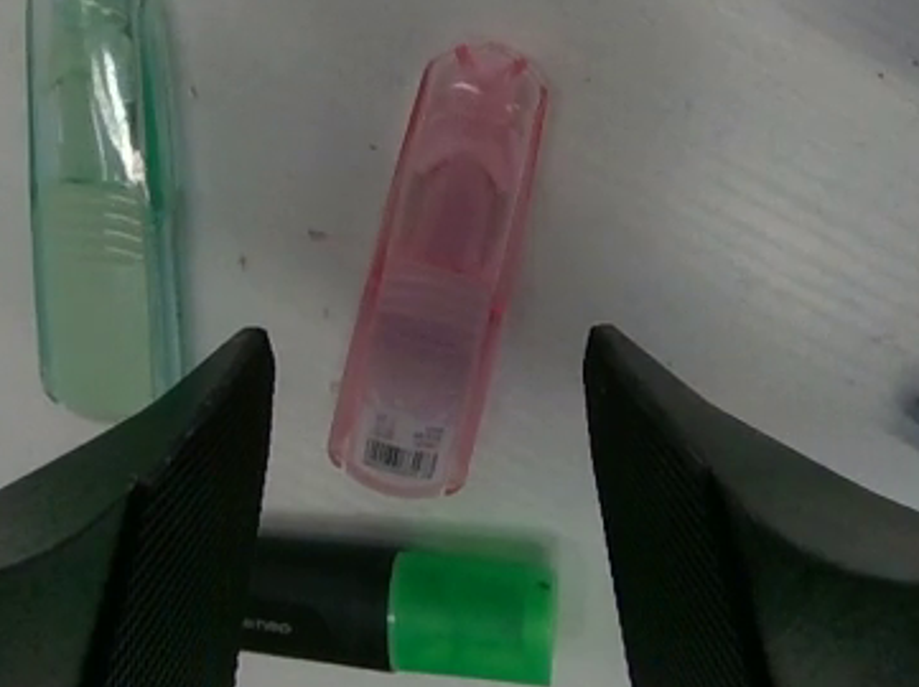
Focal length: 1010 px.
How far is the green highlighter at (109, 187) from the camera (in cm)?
17.1
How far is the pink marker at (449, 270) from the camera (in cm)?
16.8
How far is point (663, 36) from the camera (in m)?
0.16
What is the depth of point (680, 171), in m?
0.17
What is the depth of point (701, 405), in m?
0.11
